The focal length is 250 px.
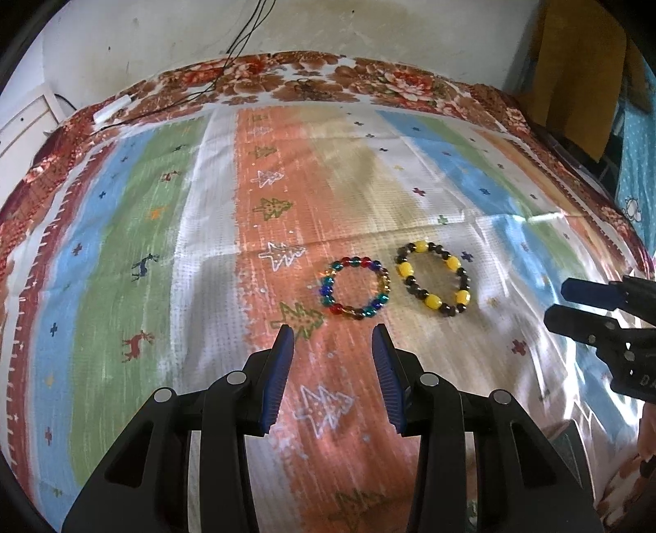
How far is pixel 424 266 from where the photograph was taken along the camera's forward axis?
24.2cm

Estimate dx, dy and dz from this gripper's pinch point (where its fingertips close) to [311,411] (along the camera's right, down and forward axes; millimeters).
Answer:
(-14, 62, 23)

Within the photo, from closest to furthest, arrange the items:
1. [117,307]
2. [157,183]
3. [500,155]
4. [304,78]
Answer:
[117,307] < [157,183] < [500,155] < [304,78]

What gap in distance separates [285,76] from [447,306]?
753mm

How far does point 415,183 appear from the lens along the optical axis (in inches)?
12.89

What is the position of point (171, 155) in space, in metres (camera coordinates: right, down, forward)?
(-0.263, -0.188, 0.318)

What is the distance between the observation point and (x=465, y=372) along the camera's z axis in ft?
0.589

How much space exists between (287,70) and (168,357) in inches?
32.48

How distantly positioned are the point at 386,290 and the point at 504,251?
188 mm

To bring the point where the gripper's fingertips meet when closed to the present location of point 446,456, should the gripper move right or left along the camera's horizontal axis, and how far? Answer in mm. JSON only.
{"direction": "right", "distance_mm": 28}

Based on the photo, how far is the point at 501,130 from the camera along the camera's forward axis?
27.64 inches

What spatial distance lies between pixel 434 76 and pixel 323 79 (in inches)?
19.07

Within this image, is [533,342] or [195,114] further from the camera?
[195,114]

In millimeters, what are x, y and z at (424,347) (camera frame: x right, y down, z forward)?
(76, 63, 192)

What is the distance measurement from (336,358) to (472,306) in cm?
14.3

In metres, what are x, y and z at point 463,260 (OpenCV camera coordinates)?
(0.144, -0.011, 0.251)

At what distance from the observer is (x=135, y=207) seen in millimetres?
244

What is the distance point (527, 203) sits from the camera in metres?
0.372

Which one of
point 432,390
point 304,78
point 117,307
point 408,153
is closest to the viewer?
point 432,390

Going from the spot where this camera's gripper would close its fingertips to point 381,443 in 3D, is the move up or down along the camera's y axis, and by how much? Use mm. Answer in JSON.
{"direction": "down", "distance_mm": 85}

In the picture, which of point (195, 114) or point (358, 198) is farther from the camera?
point (195, 114)

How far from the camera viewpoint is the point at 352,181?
30.9 centimetres

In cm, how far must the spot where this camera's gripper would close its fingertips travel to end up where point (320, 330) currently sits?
6.3

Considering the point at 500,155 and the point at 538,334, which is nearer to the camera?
the point at 538,334

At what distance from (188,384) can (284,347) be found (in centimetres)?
10.7

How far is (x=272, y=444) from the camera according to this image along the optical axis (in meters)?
0.133

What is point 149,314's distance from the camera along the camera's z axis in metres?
0.172
